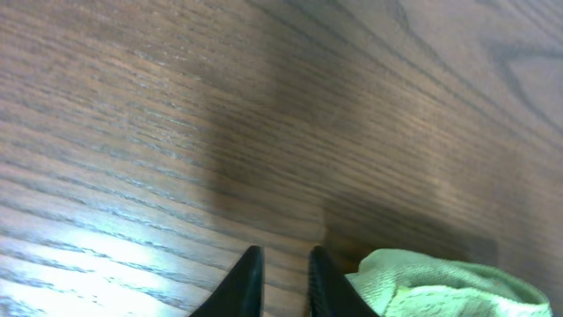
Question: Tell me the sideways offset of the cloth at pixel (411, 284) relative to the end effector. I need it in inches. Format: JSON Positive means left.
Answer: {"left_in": -2.7}

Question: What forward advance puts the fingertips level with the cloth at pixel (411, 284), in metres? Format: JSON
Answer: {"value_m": 0.036}

